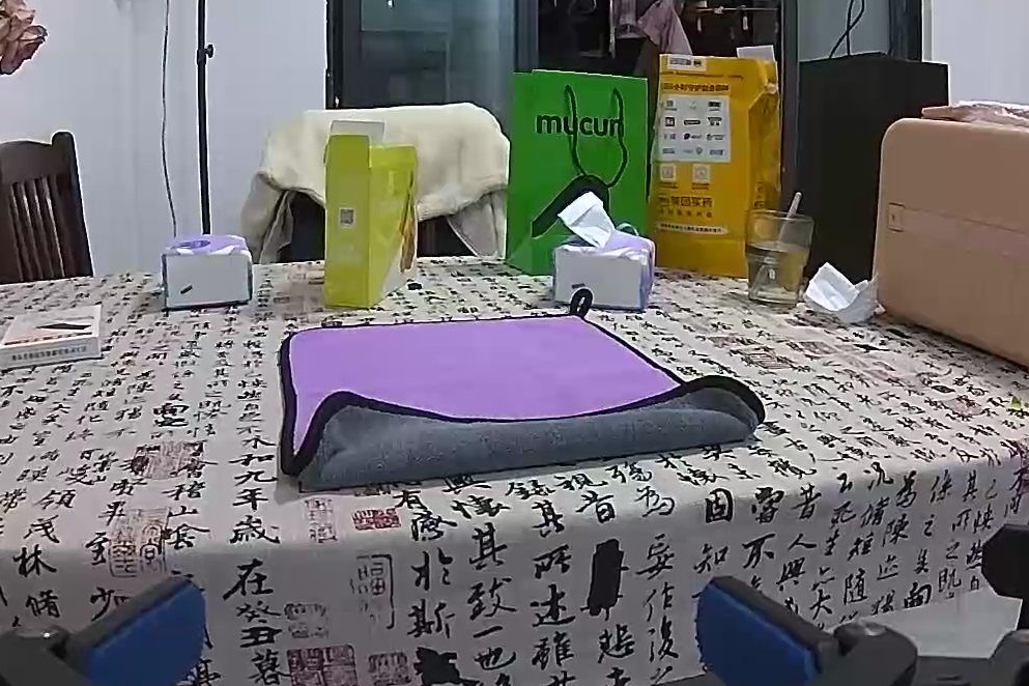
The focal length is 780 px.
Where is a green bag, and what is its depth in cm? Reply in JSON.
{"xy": [580, 125], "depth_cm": 95.3}
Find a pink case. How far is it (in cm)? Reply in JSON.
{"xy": [1006, 233], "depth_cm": 59.6}
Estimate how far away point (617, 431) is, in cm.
44.7
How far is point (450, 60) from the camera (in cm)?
240.1
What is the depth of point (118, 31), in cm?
180.5
